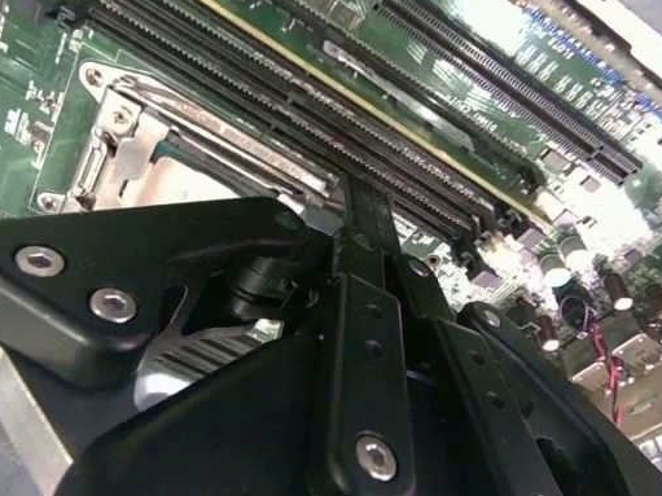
How much distance separates the camera from the point at <91, 369>?
2.7 in
whats closer to the camera the point at <33, 312> or the point at <5, 124>
the point at <33, 312>
How far away does the point at <514, 228> sit from the point where this was shot?
6.2 in
Say the depth of the point at <200, 275>.
3.8 in
